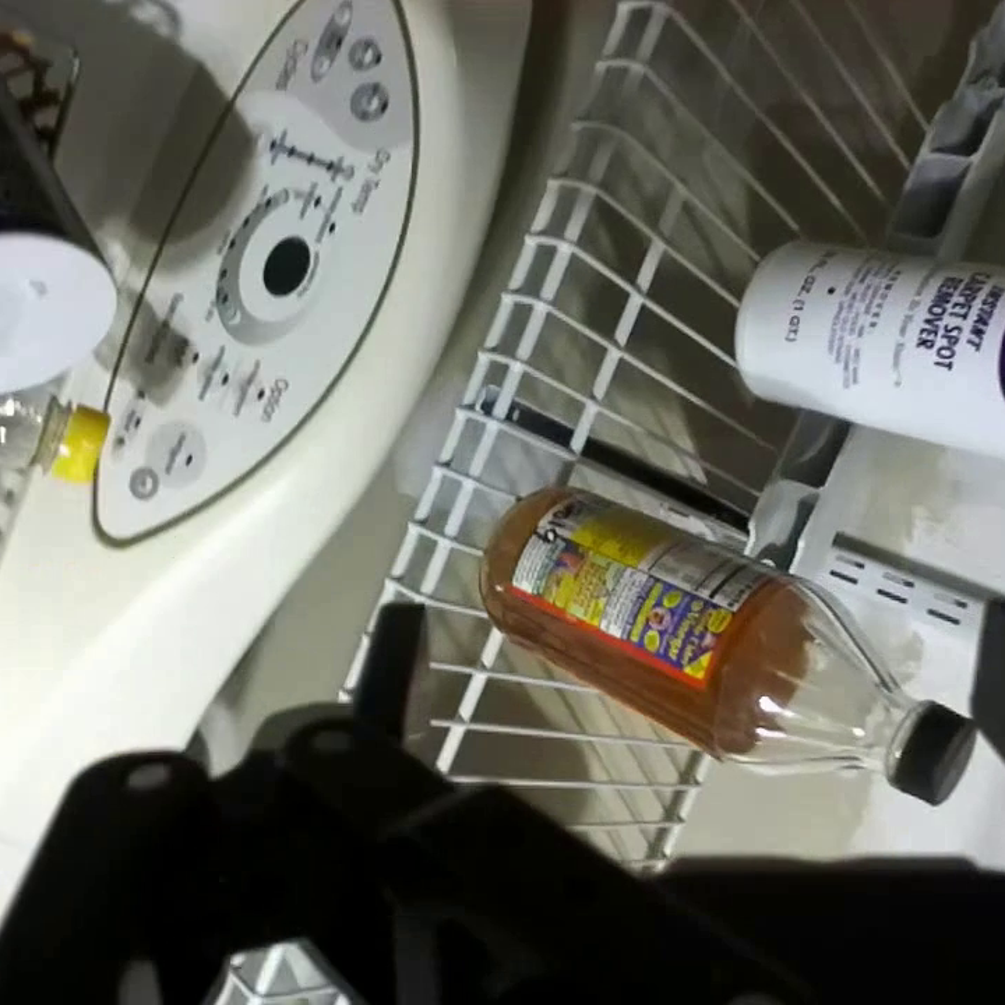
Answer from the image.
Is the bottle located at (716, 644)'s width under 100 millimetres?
Yep.
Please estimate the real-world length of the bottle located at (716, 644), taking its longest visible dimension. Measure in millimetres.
180 millimetres.
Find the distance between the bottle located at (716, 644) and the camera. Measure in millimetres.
333 millimetres.
